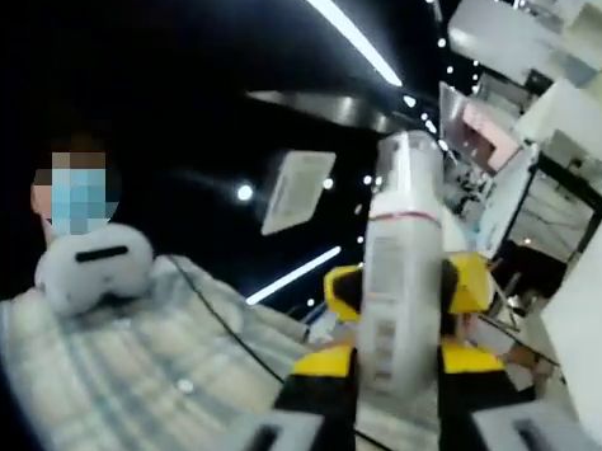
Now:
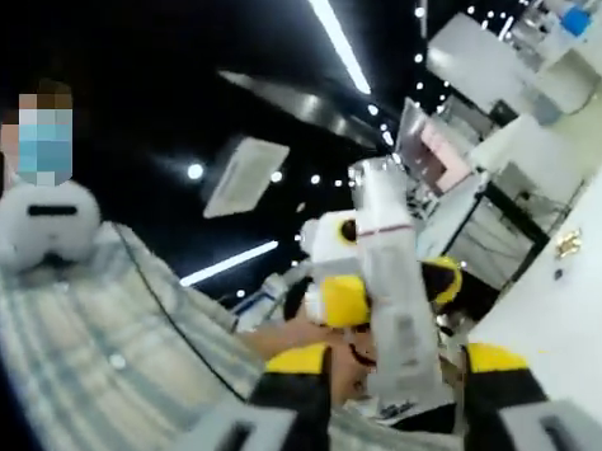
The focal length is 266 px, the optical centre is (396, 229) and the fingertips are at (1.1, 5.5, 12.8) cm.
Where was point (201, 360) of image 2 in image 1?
[271, 374]
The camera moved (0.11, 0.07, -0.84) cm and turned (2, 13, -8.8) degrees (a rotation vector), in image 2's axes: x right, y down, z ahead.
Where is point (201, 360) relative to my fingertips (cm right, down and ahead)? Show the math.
Match in image 1: (271, 374)
Lens distortion: too large to triangulate
Depth by eye ≈ 16.5 cm
Right of the camera ≈ -17.2 cm
Down from the camera ≈ 11.5 cm
From the fingertips = (right, down, depth) - fingertips = (-17.2, 11.5, 16.5) - (1.1, 5.5, 12.8) = (-18.3, 6.0, 3.7) cm
Between the fingers? no
